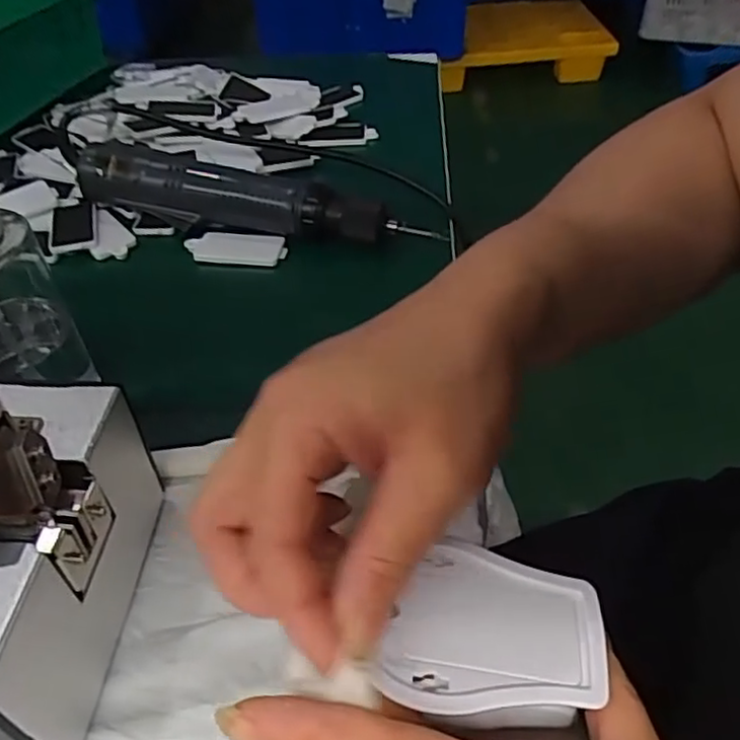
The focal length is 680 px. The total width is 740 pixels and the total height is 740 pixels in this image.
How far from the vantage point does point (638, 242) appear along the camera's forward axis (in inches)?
10.97

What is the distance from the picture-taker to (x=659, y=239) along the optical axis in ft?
0.935

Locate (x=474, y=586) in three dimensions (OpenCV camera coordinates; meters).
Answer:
(0.038, 0.078, 0.243)

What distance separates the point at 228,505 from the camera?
21.0cm

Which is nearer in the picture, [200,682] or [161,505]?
[200,682]

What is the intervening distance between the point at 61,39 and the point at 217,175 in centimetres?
34.6

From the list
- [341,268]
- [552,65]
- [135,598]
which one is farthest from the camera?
[552,65]

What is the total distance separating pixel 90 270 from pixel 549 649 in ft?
1.296

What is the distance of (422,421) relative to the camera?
0.196m

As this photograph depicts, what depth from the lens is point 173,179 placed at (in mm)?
482

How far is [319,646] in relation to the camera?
0.194m

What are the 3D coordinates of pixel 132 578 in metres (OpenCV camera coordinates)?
(-0.106, 0.093, 0.301)

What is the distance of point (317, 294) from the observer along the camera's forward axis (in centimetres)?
47.0

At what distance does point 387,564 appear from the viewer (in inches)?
7.87

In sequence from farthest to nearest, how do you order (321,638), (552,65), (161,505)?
(552,65) > (161,505) > (321,638)

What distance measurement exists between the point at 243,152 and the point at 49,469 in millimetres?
359

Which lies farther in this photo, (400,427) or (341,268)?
(341,268)

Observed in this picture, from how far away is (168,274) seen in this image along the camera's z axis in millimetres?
477

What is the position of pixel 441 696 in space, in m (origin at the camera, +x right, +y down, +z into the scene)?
(0.023, 0.103, 0.213)

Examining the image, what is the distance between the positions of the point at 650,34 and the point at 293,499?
2389 mm

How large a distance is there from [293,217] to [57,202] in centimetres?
19.3

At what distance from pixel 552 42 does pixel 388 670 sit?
2388 millimetres

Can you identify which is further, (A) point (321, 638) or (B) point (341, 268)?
(B) point (341, 268)
